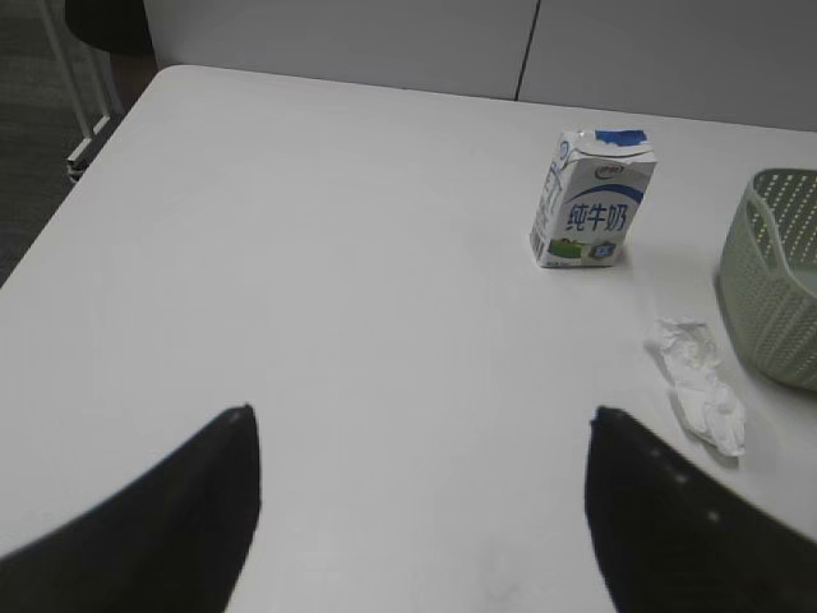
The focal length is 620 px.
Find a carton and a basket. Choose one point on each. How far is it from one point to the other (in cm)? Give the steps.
Carton: pixel (600, 173), depth ≈ 45.6 cm
Basket: pixel (770, 249), depth ≈ 44.2 cm
Offset in the image plane ≈ 12.7 cm
Depth offset = 45.6 − 44.2 = 1.4 cm
Straight-line distance = √(offset in the image plane² + depth offset²) = √(12.7² + 1.4²) = 12.8 cm
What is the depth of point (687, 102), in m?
0.705
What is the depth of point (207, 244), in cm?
50.8
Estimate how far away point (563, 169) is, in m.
0.461
